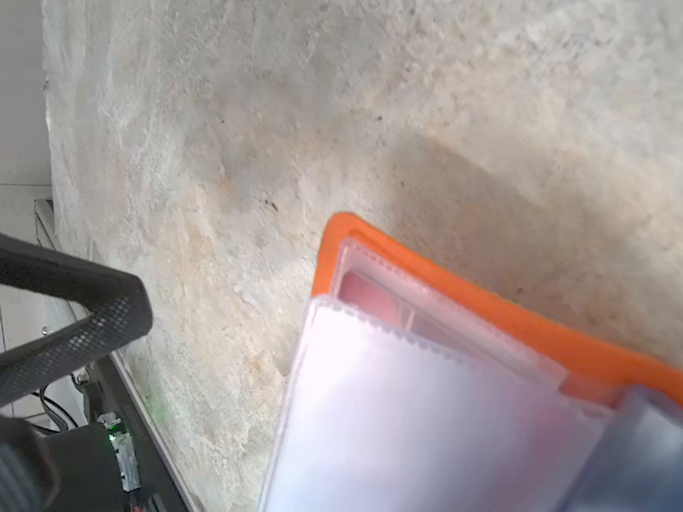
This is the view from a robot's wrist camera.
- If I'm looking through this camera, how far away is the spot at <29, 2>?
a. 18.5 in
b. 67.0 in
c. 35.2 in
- a. 18.5 in
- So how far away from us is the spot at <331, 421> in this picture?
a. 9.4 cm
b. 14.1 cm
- a. 9.4 cm
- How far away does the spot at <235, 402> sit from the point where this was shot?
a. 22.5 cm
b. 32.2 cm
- a. 22.5 cm
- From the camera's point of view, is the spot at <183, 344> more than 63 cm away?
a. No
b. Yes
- a. No
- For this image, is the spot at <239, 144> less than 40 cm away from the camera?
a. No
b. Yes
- b. Yes
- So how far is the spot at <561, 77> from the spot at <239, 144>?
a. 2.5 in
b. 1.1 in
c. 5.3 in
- c. 5.3 in
